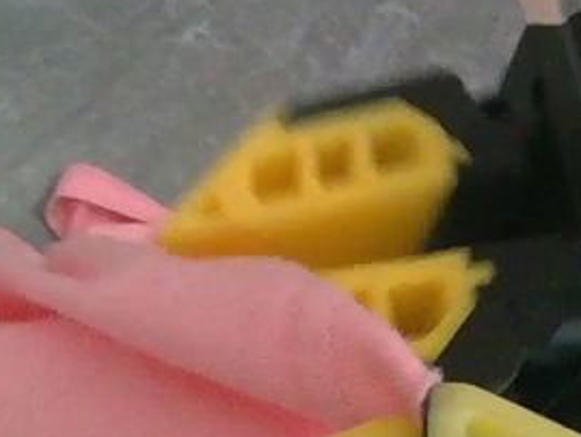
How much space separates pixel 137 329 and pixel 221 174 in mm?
36

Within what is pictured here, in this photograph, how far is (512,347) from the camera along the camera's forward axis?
139mm

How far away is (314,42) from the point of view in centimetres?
58.8

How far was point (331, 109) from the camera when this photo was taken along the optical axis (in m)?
0.17

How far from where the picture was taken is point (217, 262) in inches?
6.13

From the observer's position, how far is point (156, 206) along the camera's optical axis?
479 mm

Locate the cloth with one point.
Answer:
(57, 377)

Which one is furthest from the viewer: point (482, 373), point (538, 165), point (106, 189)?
point (106, 189)

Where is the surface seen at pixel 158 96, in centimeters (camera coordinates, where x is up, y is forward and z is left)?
(7.2, 50.5, 7.6)

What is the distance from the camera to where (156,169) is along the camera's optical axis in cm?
49.3

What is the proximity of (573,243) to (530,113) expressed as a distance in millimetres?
35

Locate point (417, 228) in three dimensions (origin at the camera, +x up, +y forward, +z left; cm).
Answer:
(-0.2, 16.9, -2.5)

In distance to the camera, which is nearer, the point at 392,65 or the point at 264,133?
the point at 264,133

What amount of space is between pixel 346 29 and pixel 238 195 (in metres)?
0.46

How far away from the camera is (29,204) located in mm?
448

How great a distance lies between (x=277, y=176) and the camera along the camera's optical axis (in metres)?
0.17

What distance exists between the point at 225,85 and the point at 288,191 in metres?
0.37

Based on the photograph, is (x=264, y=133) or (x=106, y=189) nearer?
(x=264, y=133)
